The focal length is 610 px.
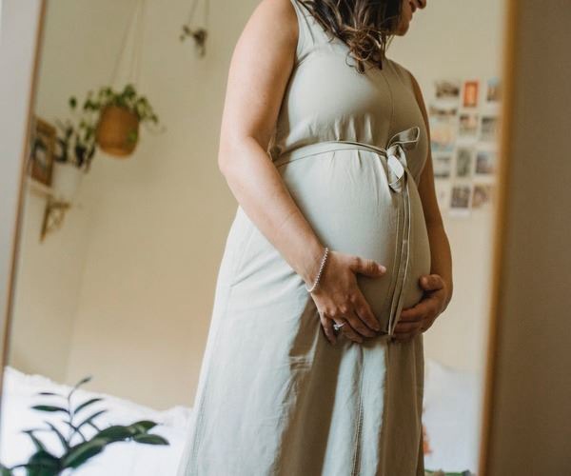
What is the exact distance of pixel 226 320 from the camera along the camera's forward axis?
70 cm

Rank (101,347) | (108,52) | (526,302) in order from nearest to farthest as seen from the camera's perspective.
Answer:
(526,302) → (101,347) → (108,52)

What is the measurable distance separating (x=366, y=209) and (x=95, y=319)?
859 millimetres

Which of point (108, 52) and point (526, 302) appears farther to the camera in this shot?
point (108, 52)

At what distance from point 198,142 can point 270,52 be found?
29.0 inches

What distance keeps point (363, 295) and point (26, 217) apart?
0.67 metres

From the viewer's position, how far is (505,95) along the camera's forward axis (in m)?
0.65

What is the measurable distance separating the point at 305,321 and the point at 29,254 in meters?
0.70

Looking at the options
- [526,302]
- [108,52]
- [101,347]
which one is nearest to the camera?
[526,302]

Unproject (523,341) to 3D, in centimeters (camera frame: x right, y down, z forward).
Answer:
(24, 11, 62)

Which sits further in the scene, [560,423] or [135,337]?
[135,337]

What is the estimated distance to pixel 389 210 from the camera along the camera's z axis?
2.38 ft

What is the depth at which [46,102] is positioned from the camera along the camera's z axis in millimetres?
1193

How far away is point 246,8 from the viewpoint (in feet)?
4.08

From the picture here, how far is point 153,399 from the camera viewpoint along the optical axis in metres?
1.20

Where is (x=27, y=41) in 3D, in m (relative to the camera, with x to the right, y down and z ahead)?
(-0.30, -0.23, 0.70)

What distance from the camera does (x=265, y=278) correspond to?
2.29 feet

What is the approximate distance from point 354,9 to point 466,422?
2.25 ft

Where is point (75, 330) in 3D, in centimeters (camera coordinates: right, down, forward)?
(-45, 20, 129)

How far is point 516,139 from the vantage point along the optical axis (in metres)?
0.64

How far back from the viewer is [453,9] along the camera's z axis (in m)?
1.16

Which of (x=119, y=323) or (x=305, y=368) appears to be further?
(x=119, y=323)

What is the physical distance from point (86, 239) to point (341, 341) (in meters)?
0.89
